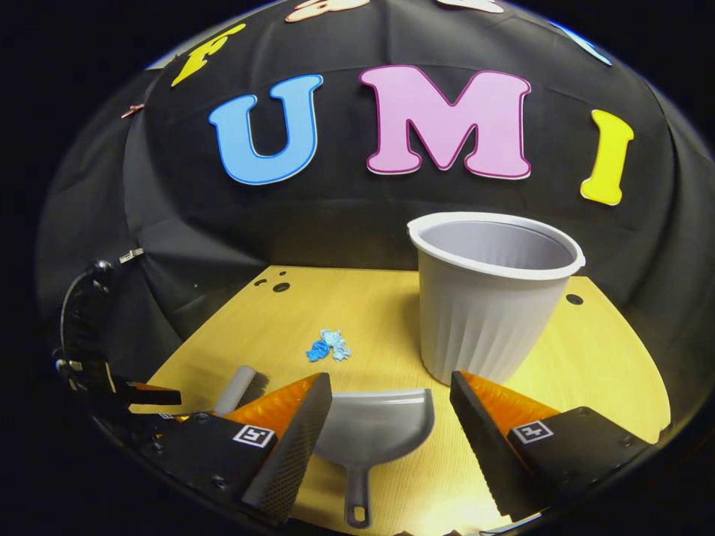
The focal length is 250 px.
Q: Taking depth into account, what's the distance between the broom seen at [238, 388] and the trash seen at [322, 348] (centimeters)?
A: 17.7cm.
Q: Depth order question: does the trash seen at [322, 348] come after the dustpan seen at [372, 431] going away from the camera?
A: Yep.
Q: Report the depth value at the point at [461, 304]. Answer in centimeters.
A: 22.7cm.
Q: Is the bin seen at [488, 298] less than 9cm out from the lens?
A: Nope.
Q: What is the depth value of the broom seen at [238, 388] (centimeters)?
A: 29.6cm.
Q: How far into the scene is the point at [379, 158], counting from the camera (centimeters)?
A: 45.8cm.
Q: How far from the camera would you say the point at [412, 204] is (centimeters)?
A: 50.7cm.
